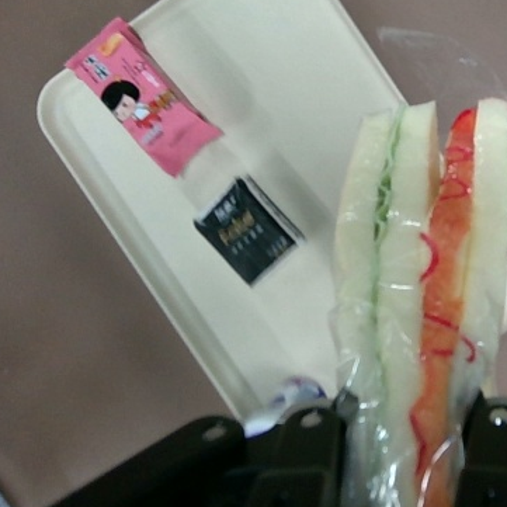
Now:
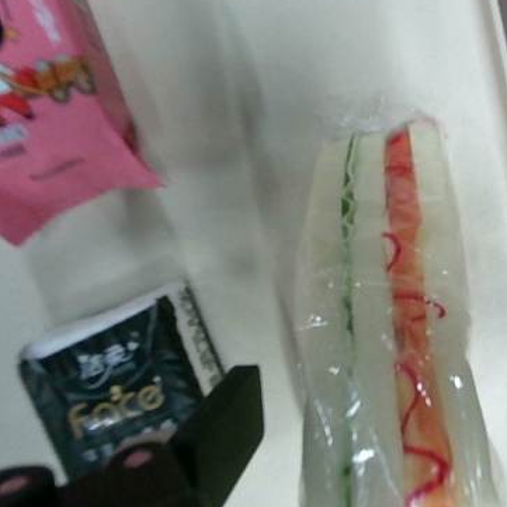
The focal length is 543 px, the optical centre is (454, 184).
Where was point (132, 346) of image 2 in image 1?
[233, 202]
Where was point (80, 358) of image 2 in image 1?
[216, 213]
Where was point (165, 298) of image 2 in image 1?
[240, 179]
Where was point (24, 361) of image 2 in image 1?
[196, 223]
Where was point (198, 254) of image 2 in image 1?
[249, 162]
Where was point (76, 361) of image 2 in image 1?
[215, 215]
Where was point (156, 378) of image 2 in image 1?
[247, 211]
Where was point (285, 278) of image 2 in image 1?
[291, 159]
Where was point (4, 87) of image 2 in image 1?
[147, 112]
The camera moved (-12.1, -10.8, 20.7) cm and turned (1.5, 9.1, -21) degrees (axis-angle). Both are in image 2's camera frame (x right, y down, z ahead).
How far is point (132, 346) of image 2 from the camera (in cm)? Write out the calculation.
Same point in image 1: (233, 202)
Lens distortion: small
Corrected for the turn = (233, 202) rotated by (-1.5, -9.1, 21) degrees = (133, 114)
Shift in y = 114 - 346 = -232 px
Pixels from centre = 114 - 184 = -70 px
Depth = (focal length * move down - pixels from centre * move ahead) / shift = (543 * (-10.8) - (-70) * 20.7) / (-232) = (-5864.4 - (-1449)) / (-232) = -4415.4 / (-232) = 19.0 cm
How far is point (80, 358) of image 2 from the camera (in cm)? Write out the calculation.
Same point in image 1: (216, 213)
Lens distortion: small
Corrected for the turn = (216, 213) rotated by (-1.5, -9.1, 21) degrees = (110, 119)
Shift in y = 119 - 358 = -239 px
Pixels from centre = 119 - 184 = -65 px
Depth = (focal length * move down - pixels from centre * move ahead) / shift = (543 * (-10.8) - (-65) * 20.7) / (-239) = (-5864.4 - (-1345.5)) / (-239) = -4518.9 / (-239) = 18.9 cm
